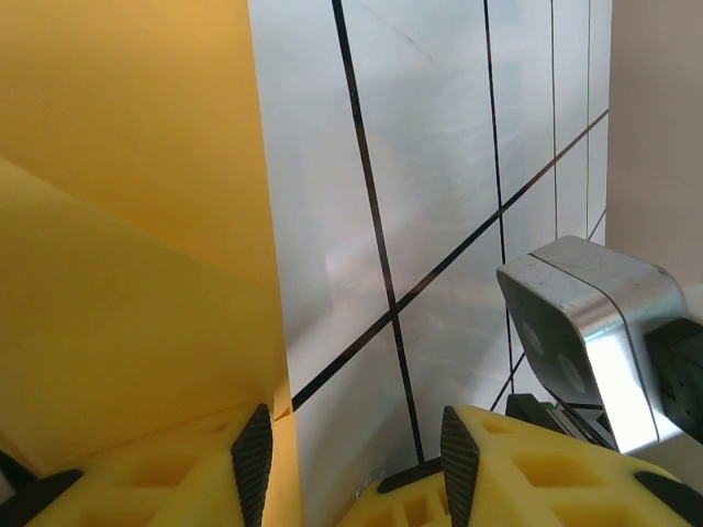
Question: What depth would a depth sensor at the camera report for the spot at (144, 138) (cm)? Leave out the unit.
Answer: 8.2

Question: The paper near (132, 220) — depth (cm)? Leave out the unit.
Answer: 8.3

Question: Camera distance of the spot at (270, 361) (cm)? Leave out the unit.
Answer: 10.8

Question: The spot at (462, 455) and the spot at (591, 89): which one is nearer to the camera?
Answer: spot at (462, 455)

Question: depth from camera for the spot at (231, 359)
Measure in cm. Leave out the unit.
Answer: 10.0

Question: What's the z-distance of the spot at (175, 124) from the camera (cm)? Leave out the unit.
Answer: 8.5

